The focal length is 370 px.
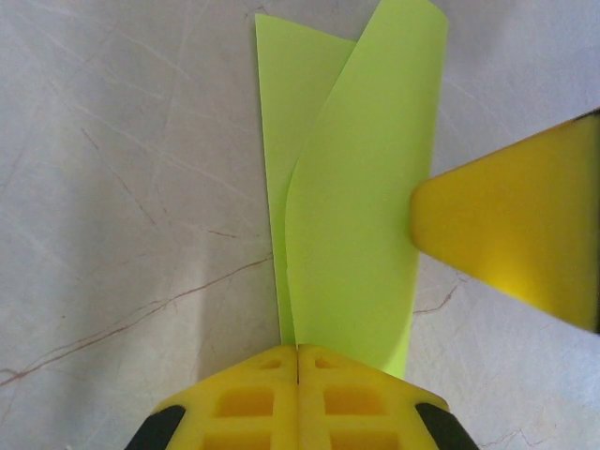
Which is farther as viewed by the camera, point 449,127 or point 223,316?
point 449,127

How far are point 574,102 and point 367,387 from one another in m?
0.219

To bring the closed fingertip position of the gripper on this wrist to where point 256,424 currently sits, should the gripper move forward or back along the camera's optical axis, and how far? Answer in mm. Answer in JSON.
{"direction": "back", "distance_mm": 34}

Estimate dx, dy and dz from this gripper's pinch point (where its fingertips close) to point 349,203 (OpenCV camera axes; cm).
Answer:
(1.5, -4.1, 1.1)

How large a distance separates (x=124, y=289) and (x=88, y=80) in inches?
1.59

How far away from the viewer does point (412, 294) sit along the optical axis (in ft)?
0.394

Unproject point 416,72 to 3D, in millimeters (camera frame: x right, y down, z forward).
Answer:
(40, -50, 120)

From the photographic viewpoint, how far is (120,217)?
2.83 inches

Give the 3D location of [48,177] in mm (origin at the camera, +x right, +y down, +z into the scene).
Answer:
(-44, -9, 65)

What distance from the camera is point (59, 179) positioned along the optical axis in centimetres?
6.6

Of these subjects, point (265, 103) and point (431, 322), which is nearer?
point (265, 103)

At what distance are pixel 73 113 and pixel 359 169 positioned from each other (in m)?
0.071

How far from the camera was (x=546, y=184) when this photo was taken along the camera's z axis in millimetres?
62

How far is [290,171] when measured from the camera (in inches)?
3.71

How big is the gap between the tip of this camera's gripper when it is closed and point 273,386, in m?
0.023

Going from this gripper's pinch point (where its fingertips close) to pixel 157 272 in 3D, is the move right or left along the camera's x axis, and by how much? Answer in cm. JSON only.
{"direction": "left", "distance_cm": 2.9}

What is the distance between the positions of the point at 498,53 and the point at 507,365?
136 mm

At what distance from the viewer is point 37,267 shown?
0.064 meters

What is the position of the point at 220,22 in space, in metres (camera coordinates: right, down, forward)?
(-0.017, -0.047, 0.084)

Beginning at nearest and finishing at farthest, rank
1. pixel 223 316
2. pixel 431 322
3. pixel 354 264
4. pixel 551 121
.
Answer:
pixel 223 316
pixel 354 264
pixel 431 322
pixel 551 121

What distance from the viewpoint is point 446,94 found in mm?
134

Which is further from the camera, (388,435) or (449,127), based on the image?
(449,127)

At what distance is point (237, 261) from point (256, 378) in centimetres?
2.6

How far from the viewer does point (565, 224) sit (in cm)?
6.0

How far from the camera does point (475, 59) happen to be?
0.478ft

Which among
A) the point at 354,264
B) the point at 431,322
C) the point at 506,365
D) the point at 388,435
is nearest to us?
the point at 388,435
